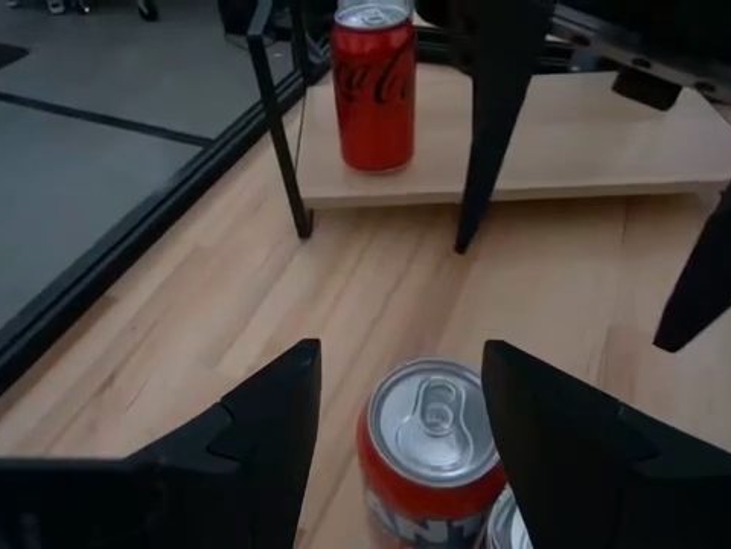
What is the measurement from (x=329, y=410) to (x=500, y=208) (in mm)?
254

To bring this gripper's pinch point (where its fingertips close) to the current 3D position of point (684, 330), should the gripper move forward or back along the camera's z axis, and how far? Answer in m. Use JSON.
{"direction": "forward", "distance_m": 0.044}

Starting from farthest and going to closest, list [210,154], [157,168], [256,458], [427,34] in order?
1. [157,168]
2. [427,34]
3. [210,154]
4. [256,458]

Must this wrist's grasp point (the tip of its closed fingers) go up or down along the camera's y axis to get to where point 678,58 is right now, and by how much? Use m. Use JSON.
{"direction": "up", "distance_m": 0.087}

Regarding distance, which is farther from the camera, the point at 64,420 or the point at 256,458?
the point at 64,420

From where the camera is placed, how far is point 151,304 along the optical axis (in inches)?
15.83

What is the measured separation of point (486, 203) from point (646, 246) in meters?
0.330

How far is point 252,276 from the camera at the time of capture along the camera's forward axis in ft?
1.376

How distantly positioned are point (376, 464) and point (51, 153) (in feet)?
8.402

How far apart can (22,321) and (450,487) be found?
1.168 ft

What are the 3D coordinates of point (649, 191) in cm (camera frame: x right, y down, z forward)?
(23.9, -7.0, 41.5)

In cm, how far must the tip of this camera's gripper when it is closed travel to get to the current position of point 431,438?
8.9

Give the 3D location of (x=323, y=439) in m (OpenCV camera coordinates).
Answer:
(-0.027, 0.106, 0.316)

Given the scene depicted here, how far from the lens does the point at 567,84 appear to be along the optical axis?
1.728ft

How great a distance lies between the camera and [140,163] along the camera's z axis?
2127 mm

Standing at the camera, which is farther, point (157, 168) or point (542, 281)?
point (157, 168)

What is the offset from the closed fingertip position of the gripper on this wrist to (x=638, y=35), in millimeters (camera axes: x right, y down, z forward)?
(76, -95, 45)

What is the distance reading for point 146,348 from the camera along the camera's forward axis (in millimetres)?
371

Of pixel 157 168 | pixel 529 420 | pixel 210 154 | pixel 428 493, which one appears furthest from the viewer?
pixel 157 168

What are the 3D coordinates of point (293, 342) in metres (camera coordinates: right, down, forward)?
(-0.055, 0.051, 0.370)

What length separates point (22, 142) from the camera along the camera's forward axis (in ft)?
7.501

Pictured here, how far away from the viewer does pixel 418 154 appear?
0.448 metres

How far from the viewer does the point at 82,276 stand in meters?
0.404

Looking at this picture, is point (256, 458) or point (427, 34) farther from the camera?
point (427, 34)

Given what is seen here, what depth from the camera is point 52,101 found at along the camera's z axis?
2.562 meters

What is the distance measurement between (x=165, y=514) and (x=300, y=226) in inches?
15.99

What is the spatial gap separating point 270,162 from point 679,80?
43.4cm
